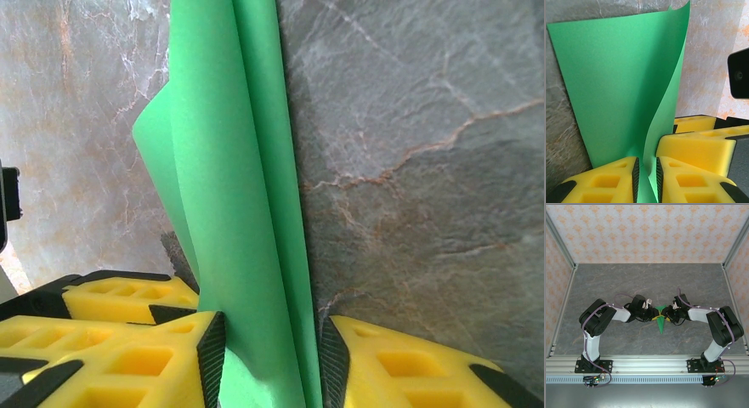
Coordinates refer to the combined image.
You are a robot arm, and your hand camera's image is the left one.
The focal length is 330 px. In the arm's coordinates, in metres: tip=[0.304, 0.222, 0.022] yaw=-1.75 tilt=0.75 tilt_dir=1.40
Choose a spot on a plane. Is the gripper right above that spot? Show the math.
Plane: pixel (238, 170)
Going straight down, the gripper lands at: (276, 325)
Offset right in the picture ≈ -0.009 m
Offset up in the picture ≈ 0.045 m
Picture right, in the arm's axes = (cos(yaw), sin(yaw)) = (cos(-1.75), sin(-1.75)) = (-0.178, -0.984)
Picture up, in the arm's axes = (-sin(yaw), cos(yaw)) = (0.984, -0.178)
Move = offset right × picture right + offset up × picture up = -0.009 × (-0.178, -0.984) + 0.045 × (0.984, -0.178) = (0.046, 0.001) m
Goal = tip + move = (0.304, 0.222) + (0.046, 0.001) = (0.350, 0.223) m
Distance to move = √(0.046² + 0.001²) = 0.046 m
Lined up (within 0.02 m)? 0.046 ≥ 0.02, so no
